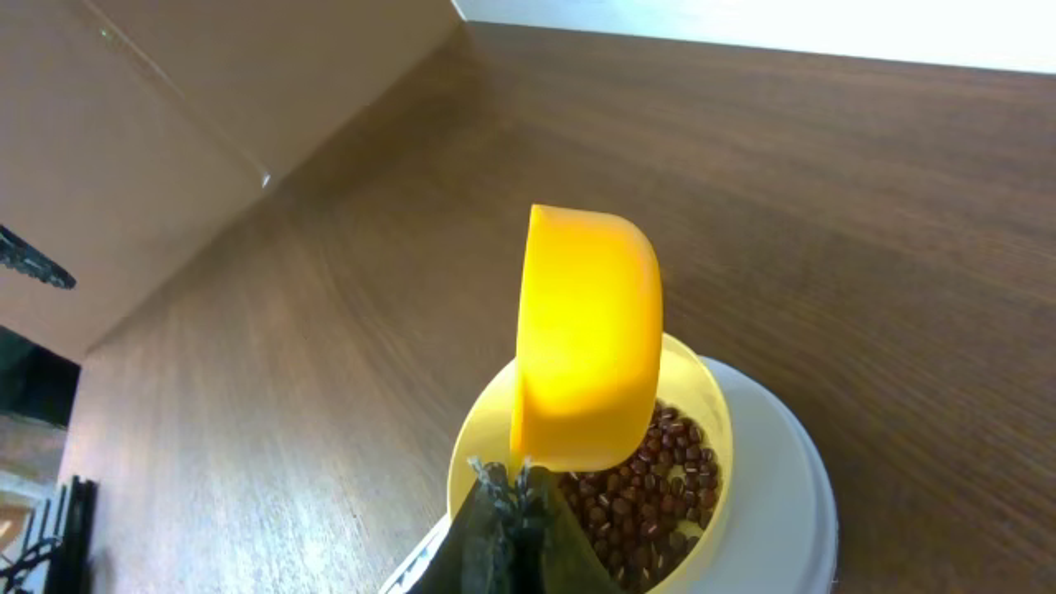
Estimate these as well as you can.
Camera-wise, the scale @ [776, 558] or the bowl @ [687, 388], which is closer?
Of the scale @ [776, 558] and the bowl @ [687, 388], the lower depth value goes to the scale.
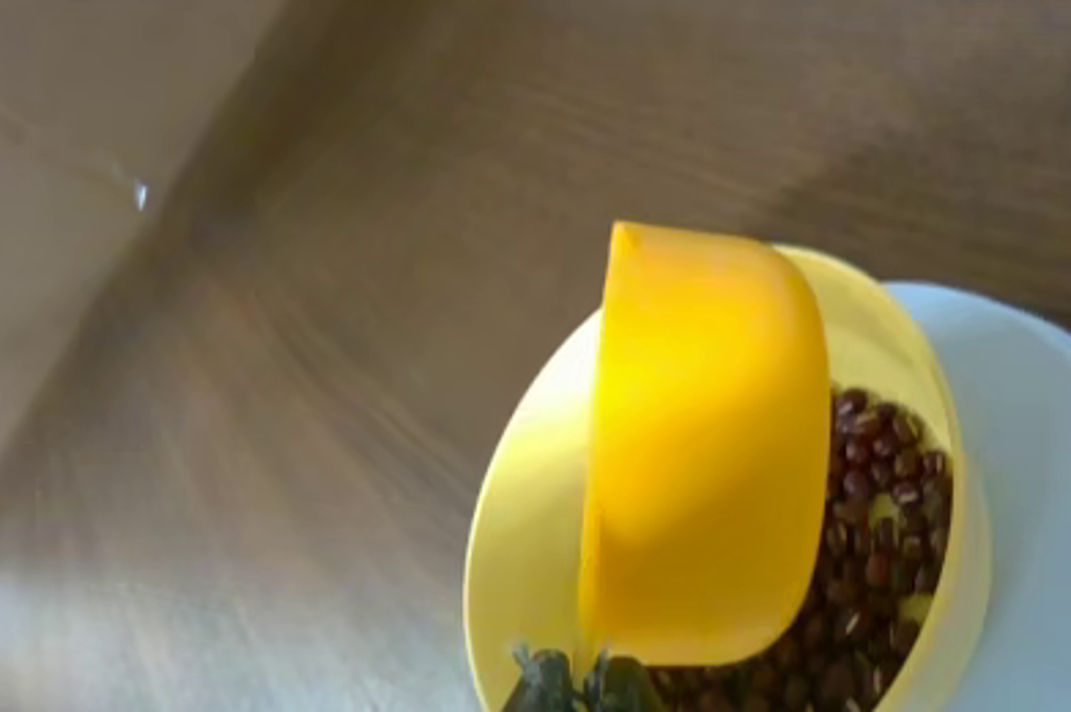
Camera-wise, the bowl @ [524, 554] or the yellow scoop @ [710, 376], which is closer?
Of the bowl @ [524, 554] and the yellow scoop @ [710, 376], the lower depth value goes to the yellow scoop.
